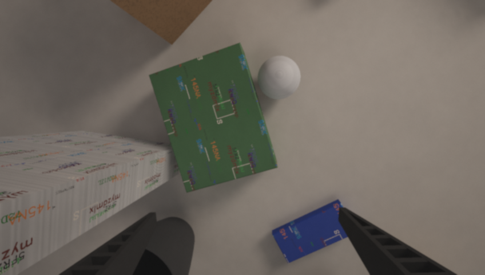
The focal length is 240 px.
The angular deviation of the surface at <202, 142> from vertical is 90 deg.
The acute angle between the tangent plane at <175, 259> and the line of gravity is 5 deg.
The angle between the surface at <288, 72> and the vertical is 65 deg.
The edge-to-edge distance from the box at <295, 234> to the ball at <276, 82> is 0.10 m.
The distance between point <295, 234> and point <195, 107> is 0.14 m.
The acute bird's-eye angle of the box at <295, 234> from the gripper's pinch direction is 27 deg.
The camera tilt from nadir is 8 deg.
